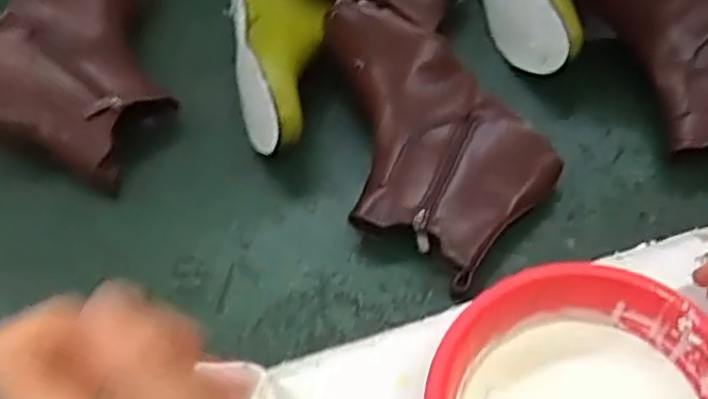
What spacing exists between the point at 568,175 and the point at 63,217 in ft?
1.433

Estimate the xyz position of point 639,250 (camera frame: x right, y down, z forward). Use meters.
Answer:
(0.225, 0.040, 0.550)

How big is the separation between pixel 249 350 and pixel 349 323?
0.079 m

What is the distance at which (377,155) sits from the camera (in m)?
0.664

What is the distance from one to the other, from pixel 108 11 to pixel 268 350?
1.284 feet

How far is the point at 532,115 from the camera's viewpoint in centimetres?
67.0

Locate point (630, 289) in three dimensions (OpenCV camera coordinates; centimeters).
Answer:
(17.8, 5.7, 45.0)

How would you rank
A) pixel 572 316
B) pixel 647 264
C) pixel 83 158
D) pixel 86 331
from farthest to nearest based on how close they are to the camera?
pixel 83 158 > pixel 647 264 > pixel 572 316 > pixel 86 331

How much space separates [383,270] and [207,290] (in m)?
0.143

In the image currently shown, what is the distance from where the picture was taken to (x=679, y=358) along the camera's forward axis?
17.54 inches

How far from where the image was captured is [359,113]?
670 mm

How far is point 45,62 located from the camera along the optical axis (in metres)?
0.708

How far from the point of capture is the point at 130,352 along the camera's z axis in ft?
0.949

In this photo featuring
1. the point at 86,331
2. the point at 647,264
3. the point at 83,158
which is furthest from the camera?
the point at 83,158

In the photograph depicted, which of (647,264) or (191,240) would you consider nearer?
(647,264)

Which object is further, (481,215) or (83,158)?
(83,158)

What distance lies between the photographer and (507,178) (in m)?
0.597

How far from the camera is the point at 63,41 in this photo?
711 millimetres

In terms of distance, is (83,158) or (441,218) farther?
(83,158)

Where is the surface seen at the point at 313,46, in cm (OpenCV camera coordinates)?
(-3.4, -13.5, 67.7)

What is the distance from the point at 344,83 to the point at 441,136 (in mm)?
122

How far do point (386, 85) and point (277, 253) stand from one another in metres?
0.174

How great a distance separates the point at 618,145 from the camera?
2.099 feet
